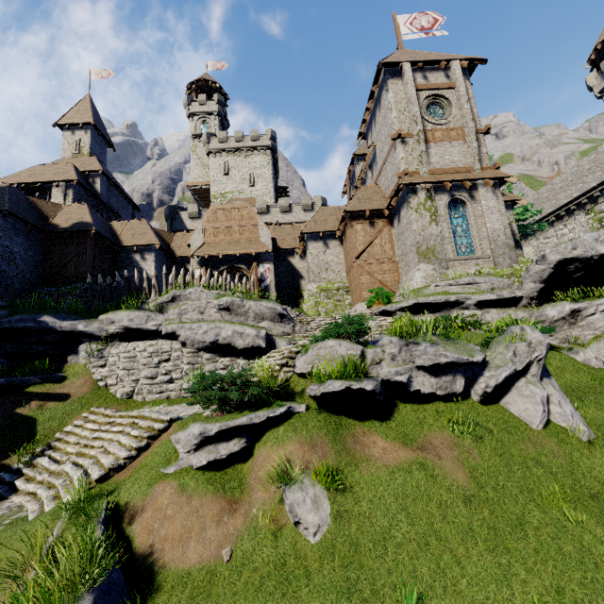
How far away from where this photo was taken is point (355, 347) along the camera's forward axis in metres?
8.59

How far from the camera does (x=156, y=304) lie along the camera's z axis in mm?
14922

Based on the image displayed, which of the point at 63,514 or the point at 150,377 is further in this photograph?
the point at 150,377

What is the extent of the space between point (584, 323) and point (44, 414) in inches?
853

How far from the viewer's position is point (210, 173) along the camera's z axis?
47562mm

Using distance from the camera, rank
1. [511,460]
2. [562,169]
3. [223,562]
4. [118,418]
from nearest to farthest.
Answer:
1. [223,562]
2. [511,460]
3. [118,418]
4. [562,169]

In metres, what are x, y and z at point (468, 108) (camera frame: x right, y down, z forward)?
(10.79, -12.56, 19.56)

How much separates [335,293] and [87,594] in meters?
19.9

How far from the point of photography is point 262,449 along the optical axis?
296 inches

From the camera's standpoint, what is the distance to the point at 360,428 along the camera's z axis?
323 inches

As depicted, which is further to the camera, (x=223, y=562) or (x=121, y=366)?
(x=121, y=366)

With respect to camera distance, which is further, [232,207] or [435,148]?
[232,207]

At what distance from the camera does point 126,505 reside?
6.66 meters

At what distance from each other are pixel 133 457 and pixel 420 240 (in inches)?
678

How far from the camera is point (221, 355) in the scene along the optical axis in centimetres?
1436

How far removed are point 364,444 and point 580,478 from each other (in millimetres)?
4858

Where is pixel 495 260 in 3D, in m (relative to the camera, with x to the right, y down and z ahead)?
(11.41, -2.42, 17.77)

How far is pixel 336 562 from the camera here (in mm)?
5633

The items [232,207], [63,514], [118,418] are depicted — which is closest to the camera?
[63,514]

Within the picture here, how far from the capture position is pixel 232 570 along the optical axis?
18.7 ft

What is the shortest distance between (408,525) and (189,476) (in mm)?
4921

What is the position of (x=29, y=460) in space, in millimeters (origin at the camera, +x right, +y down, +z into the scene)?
(-8861, 5144, 9828)

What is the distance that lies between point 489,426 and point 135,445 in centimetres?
951
